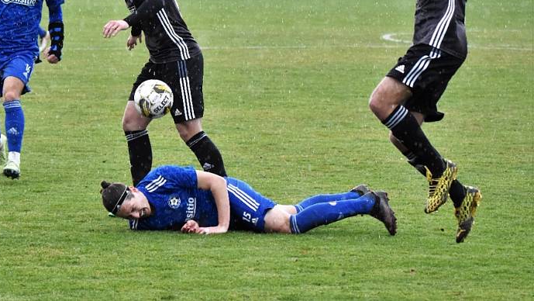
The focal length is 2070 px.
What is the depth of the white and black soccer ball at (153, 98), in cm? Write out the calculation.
Edge pixels: (133, 98), (173, 98)
Actual span ≈ 27.5 cm
Span in pixels = 173 - 133 = 40 px
Distance from the camera = focal length * actual span / span in pixels = 2070 * 27.5 / 40 = 1423.1 cm
